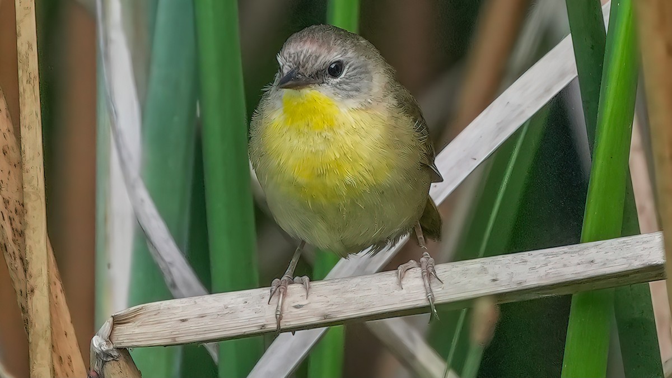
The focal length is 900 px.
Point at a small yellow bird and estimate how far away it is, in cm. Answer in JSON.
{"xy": [343, 154], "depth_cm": 20.5}
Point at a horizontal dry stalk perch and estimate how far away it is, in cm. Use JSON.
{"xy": [392, 297], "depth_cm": 19.3}
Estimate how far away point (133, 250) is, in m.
0.238
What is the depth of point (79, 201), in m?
0.247
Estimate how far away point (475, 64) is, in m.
0.231
